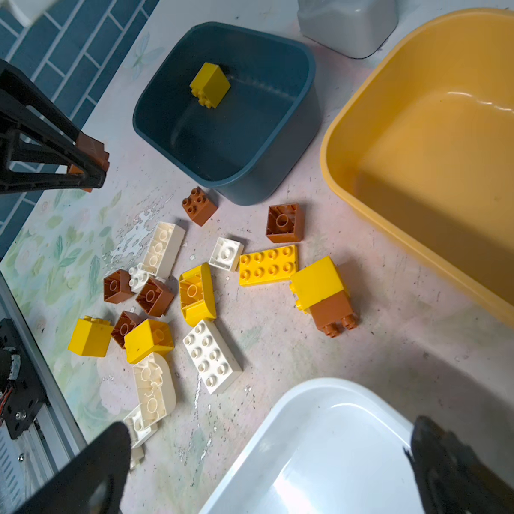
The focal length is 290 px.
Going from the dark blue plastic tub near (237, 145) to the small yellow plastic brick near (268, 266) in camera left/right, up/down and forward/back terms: 1.6 in right, 5.8 in down and 3.2 in back.
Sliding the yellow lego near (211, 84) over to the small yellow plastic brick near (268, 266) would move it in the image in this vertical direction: down.
